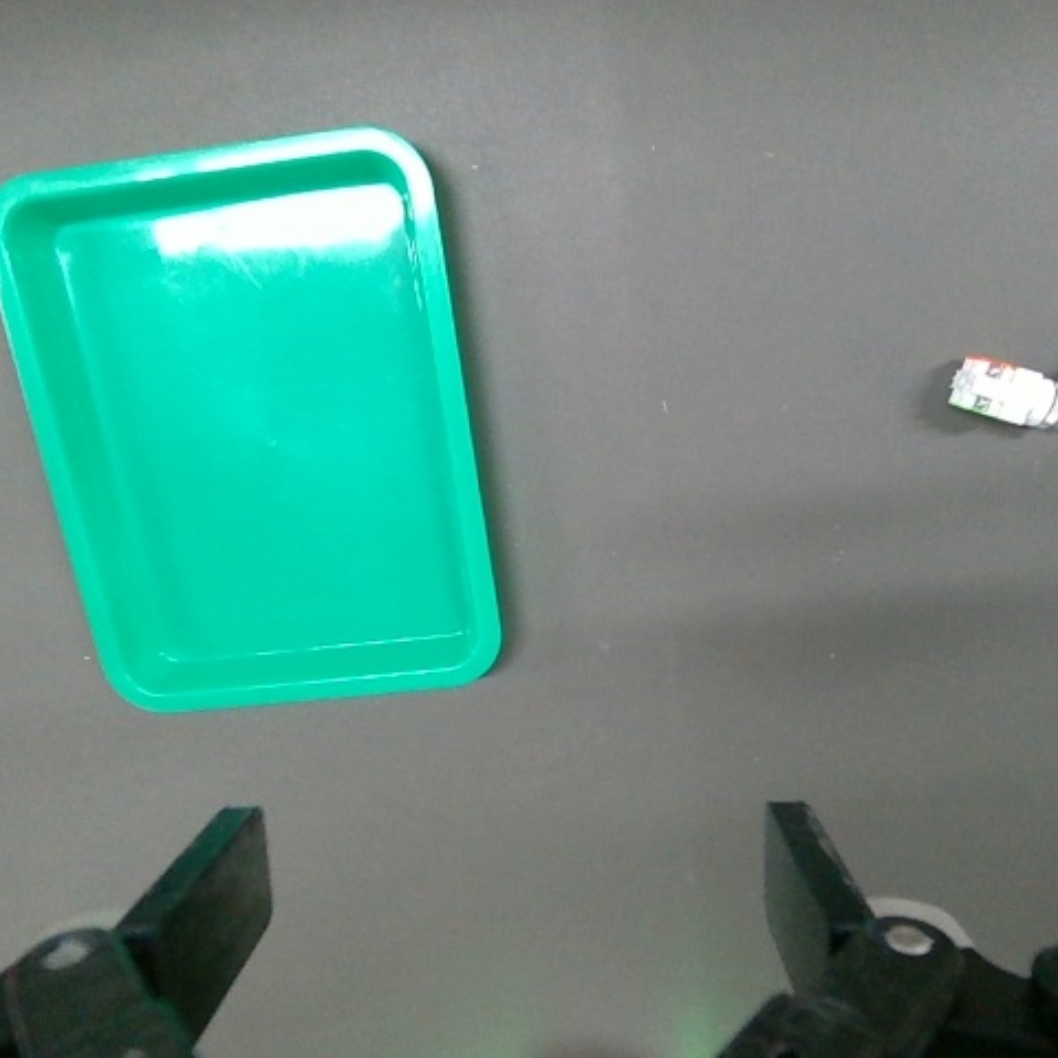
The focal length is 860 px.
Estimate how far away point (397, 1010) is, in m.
0.647
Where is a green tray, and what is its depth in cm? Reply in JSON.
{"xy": [230, 318], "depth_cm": 51.8}
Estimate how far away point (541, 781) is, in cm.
58.9
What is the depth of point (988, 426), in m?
0.512
